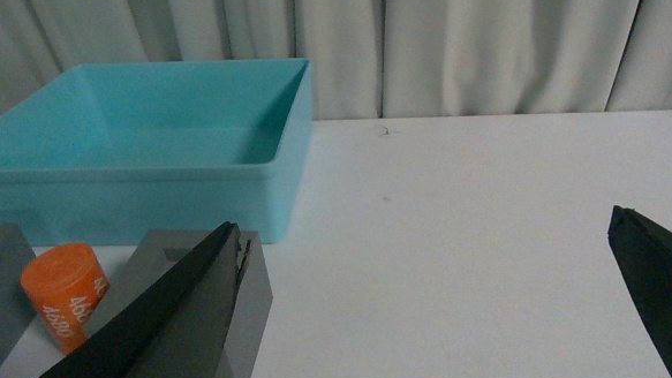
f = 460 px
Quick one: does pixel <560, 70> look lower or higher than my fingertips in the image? In the image, pixel <560, 70> appears higher than the fingertips.
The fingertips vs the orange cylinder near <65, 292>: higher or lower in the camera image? In the camera image, the fingertips appear higher than the orange cylinder near <65, 292>.
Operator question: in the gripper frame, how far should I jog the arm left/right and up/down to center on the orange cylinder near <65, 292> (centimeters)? Shift 22 centimeters left and 19 centimeters down.
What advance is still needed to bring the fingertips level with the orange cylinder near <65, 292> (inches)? The orange cylinder near <65, 292> is 6 inches ahead.
